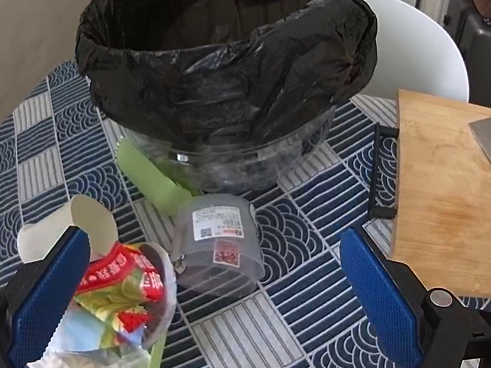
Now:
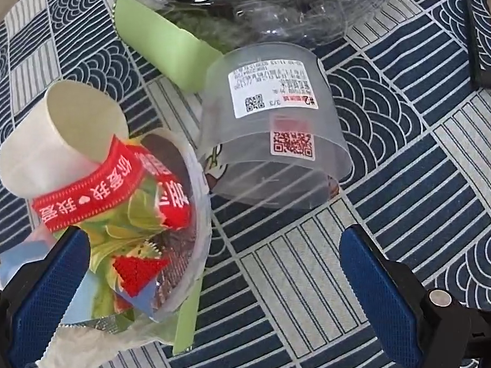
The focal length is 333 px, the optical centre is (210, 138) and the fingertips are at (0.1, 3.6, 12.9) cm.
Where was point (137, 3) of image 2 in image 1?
[136, 149]
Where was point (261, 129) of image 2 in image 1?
[209, 248]
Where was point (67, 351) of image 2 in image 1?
out of view
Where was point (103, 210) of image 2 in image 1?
[106, 285]
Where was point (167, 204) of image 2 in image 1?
[149, 286]
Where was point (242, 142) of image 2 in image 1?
[197, 254]
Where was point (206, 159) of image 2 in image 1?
[175, 262]
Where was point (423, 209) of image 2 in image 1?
[318, 301]
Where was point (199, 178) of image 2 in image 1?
[170, 272]
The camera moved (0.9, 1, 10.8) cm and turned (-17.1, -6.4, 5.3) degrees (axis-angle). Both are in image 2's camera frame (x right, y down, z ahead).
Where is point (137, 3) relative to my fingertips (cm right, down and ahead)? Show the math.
Same point in image 1: (136, 149)
Lens distortion: too large to triangulate
Depth ≈ 20.5 cm
Right of the camera ≈ -4.8 cm
Down from the camera ≈ -9.0 cm
From the fingertips = (right, down, depth) - fingertips = (-4.8, -9.0, 20.5) - (0.1, 3.6, 12.9) = (-4.9, -12.6, 7.6) cm
Between the fingers? no
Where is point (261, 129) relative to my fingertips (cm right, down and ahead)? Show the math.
Same point in image 1: (209, 248)
Lens distortion: too large to triangulate
Depth ≈ 13.8 cm
Right of the camera = (x - centre x) · depth / focal length = (261 - 210) · 13.8 / 333 = 2.1 cm
Down from the camera = (y - centre y) · depth / focal length = (129 - 138) · 13.8 / 333 = -0.4 cm
From the fingertips = (right, down, depth) - fingertips = (2.1, -0.4, 13.8) - (0.1, 3.6, 12.9) = (2.0, -4.0, 0.9) cm
Between the fingers? no
